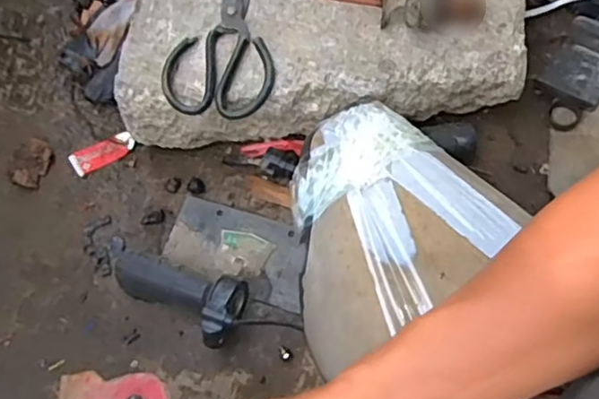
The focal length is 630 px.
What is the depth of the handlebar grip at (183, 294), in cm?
61.2
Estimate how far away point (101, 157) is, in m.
0.713
